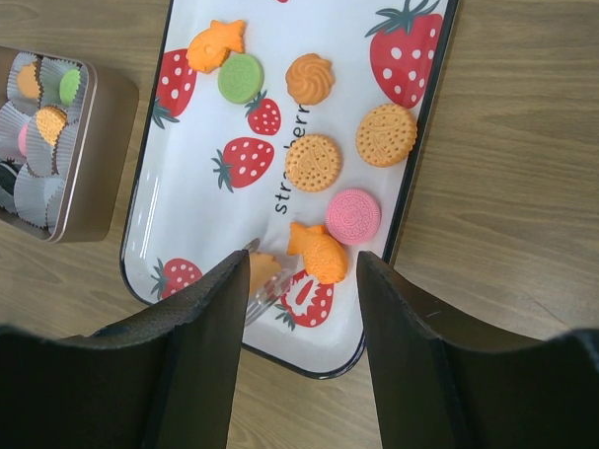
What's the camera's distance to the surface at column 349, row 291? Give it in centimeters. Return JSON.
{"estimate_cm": 31.0}
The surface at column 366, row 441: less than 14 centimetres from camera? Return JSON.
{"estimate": false}
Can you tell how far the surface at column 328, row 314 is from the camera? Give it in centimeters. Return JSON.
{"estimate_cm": 31.8}
